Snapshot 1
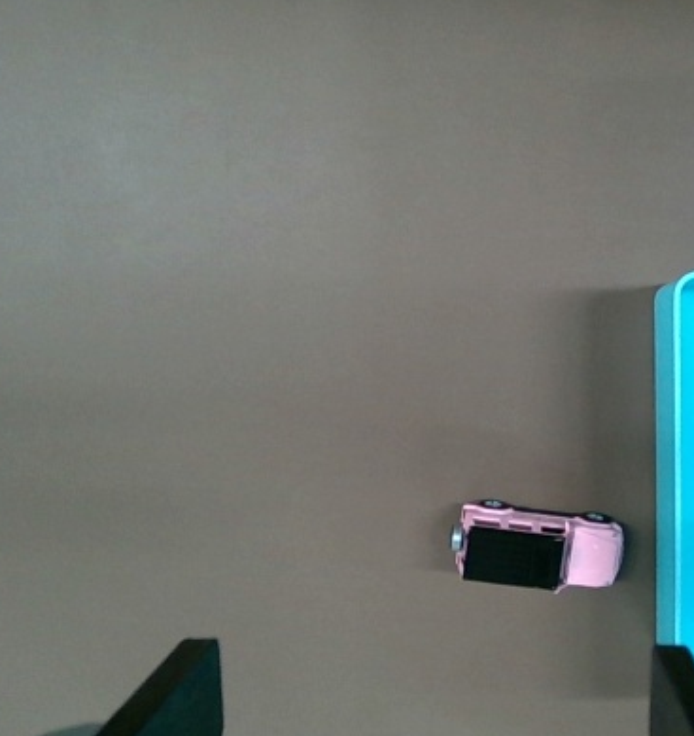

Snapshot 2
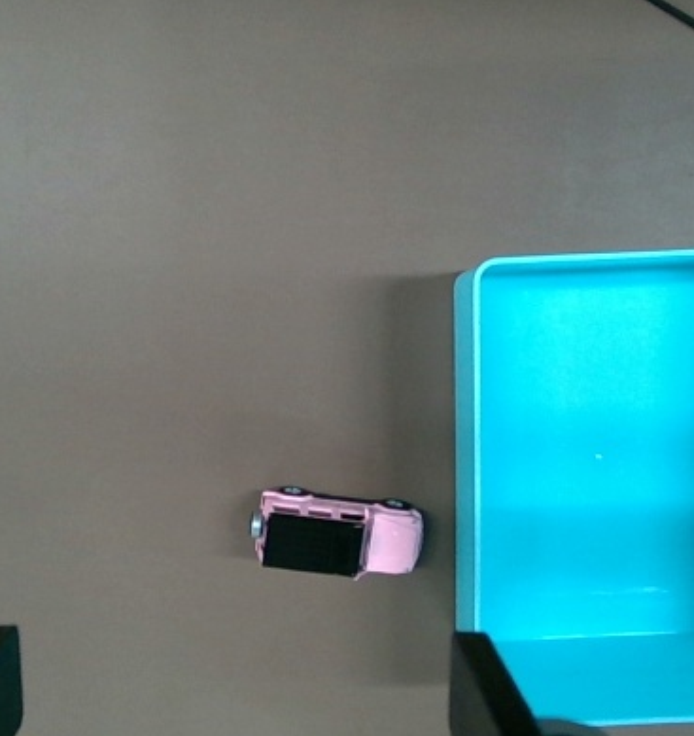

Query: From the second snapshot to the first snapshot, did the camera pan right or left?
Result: left
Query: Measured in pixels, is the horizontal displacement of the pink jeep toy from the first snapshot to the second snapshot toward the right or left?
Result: left
